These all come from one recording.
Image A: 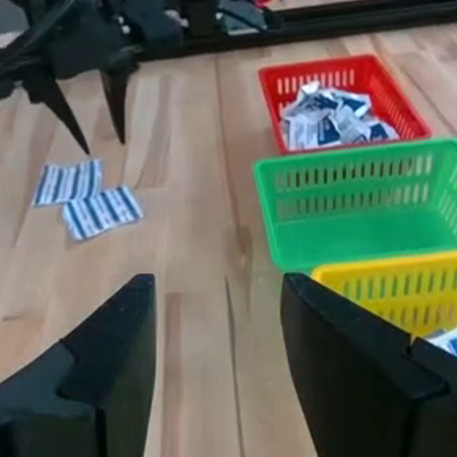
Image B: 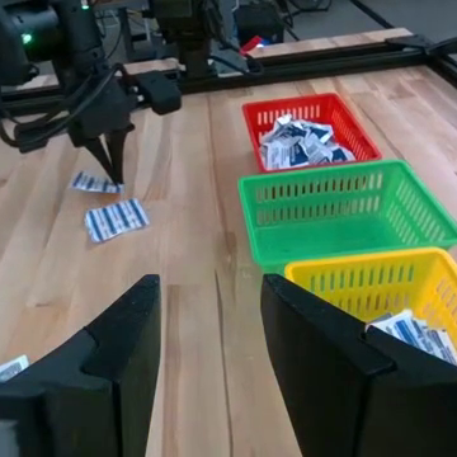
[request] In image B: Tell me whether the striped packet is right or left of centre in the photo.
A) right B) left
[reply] B
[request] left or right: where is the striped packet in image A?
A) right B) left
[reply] B
